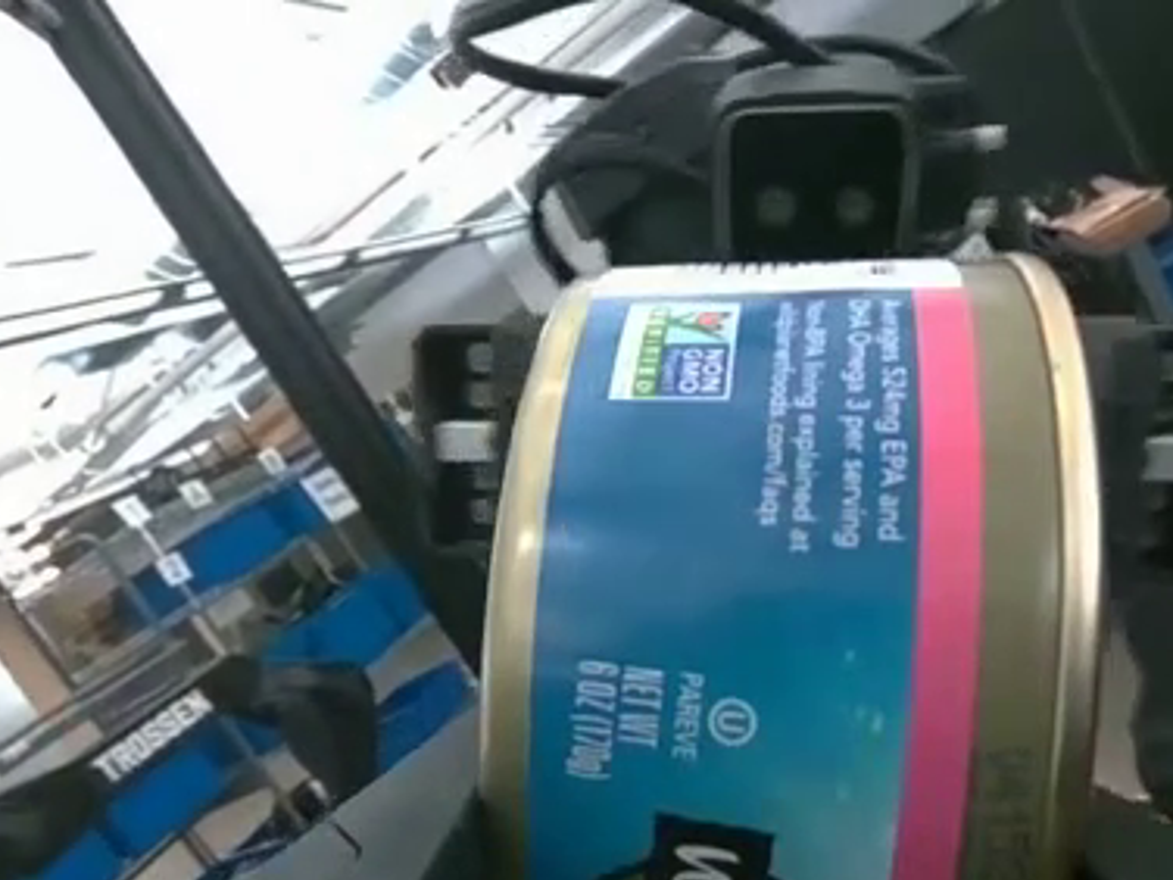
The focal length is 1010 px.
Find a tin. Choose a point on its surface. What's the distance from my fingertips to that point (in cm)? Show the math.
Where the fingertips would meet: pixel (737, 740), depth ~ 10.9 cm
Tin: pixel (793, 638), depth ~ 7.5 cm
Ahead = object depth - fingertip depth = 7.5 - 10.9 = -3.4 cm
Right of the fingertips ~ 0.1 cm
Down from the fingertips ~ -1.3 cm
Straight-line distance = sqrt(ahead**2 + right**2 + down**2) = sqrt((-3.4)**2 + 0.1**2 + (-1.3)**2) = 3.6 cm
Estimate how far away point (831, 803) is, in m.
0.075
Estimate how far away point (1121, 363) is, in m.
0.202
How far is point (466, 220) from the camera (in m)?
4.625
